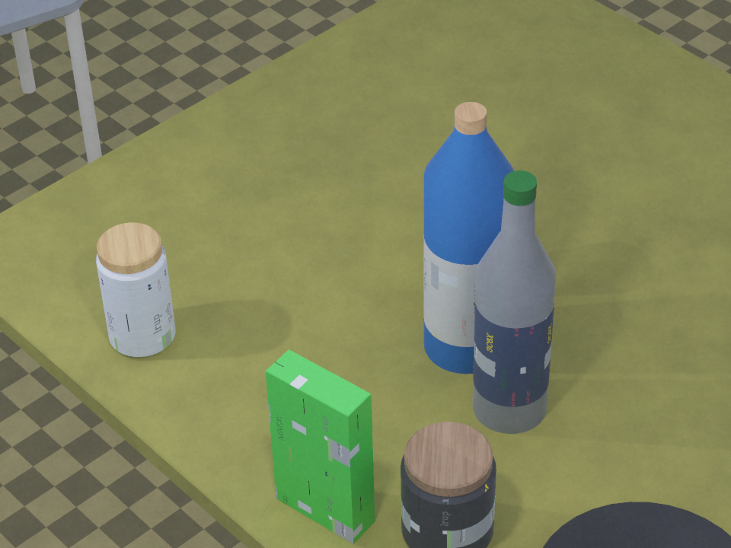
depth order the spot at pixel <350, 512> vs the spot at pixel <598, 213> - farther ... the spot at pixel <598, 213>
distance from camera to the bottle at <459, 234> ... 1.77 m
the jar at <448, 488> distance to camera ... 1.65 m
